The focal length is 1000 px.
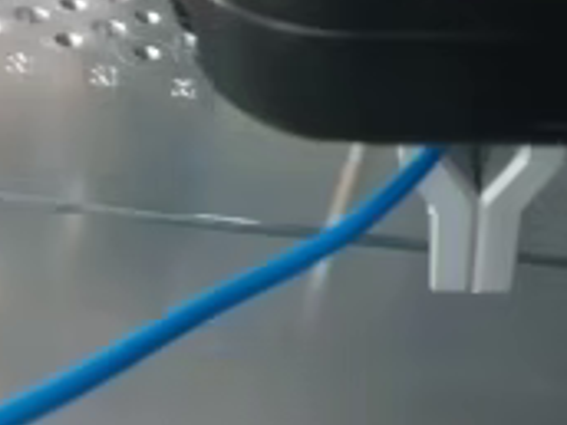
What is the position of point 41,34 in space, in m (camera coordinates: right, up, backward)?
(-0.063, 0.047, -0.273)

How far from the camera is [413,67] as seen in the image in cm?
8.6

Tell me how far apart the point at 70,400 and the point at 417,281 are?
0.083 metres

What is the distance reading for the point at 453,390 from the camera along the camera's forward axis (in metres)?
0.201

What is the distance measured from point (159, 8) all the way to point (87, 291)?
0.124 meters

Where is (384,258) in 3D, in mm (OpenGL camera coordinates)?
(23, -11, -230)

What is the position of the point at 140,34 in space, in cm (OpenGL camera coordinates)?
(-3.9, 4.9, -28.5)

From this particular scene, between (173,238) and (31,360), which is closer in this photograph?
(31,360)

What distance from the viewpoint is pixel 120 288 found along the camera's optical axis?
20.5 centimetres

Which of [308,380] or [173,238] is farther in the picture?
[173,238]

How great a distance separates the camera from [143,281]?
0.208m

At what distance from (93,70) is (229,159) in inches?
1.82

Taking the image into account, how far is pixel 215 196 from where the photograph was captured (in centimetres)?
23.5

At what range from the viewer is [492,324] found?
21.9cm

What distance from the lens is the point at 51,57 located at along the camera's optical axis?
0.266 metres

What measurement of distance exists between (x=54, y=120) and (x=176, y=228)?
1.77 inches

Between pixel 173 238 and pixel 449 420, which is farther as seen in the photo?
pixel 173 238

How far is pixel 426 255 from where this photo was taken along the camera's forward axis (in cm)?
23.3

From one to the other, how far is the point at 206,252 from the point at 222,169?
1.24 inches

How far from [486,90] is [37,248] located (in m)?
0.140

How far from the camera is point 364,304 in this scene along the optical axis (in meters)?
0.215
